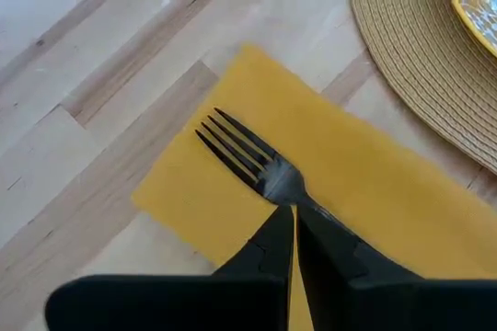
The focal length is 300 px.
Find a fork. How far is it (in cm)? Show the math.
Location: (272, 177)
Edges: (260, 195), (288, 161)
Size in pixels = √((288 − 260)² + (195 − 161)²) = 44 px
True size ≈ 2.5 cm
Distance from the camera = focal length × true size ÷ size in pixels = 300 × 2.5 ÷ 44 = 17.0 cm
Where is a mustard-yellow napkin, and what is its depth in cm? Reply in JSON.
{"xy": [401, 205], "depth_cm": 17.0}
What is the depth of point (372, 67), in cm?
18.4
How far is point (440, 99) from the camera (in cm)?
18.0
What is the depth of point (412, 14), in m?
0.187
